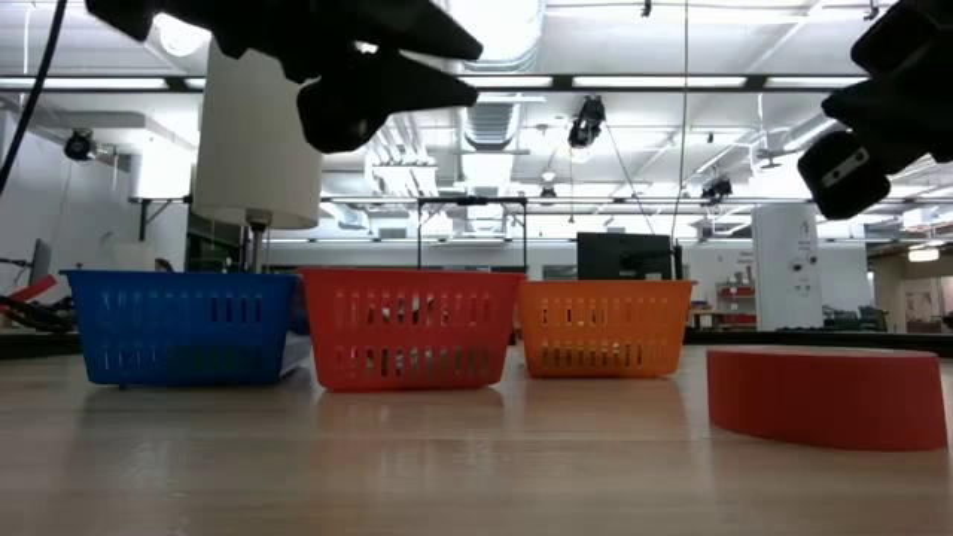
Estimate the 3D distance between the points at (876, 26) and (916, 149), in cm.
10.4
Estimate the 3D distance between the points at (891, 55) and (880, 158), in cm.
7.9
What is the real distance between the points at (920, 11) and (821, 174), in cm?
11.8
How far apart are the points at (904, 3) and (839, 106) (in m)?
0.124
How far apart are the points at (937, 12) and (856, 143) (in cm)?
8.8
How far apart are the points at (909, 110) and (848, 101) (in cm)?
3.2
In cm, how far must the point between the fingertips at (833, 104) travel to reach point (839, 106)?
0.5
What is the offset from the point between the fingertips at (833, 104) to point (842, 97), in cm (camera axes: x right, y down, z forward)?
0.2, -0.3, -0.4
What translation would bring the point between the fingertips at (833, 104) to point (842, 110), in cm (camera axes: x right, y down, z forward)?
0.3, 0.5, -0.4
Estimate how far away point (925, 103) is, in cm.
27.4
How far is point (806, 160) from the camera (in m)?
0.386
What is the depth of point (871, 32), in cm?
34.2
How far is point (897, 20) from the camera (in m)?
0.327
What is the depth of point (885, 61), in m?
0.341
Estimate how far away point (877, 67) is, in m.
0.346
